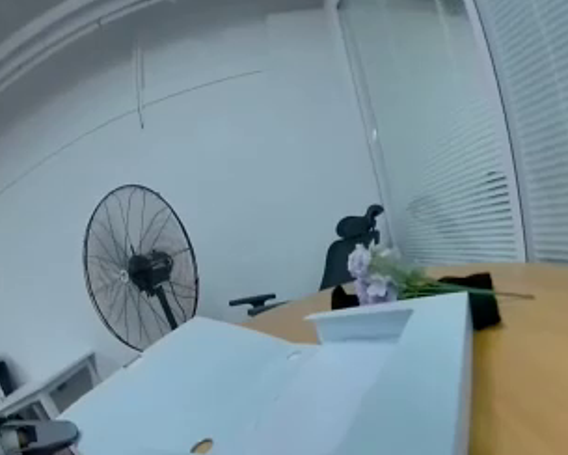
Question: If I drew a straight line from the surface at (352, 230) to the surface at (481, 157), how long would it be (cm)?
Answer: 87.2 centimetres

Question: How far from the camera would you say the surface at (475, 364) is (cm)?
Answer: 21.3 centimetres

Question: How far is the surface at (535, 213) from where the picture was taken (cm)?
Answer: 52.1 centimetres

Question: Check whether the distance from the camera to the surface at (531, 235) exceeds 100 centimetres. (yes/no)
Answer: No

Question: Using depth, how far is the surface at (475, 364) from the surface at (531, 235) (cm)?
Answer: 54.6 centimetres

Question: the depth at the surface at (373, 185) (cm)?
Answer: 173.8 centimetres

Question: How far does the camera sit from the surface at (352, 230) (cm)?
Answer: 152.2 centimetres

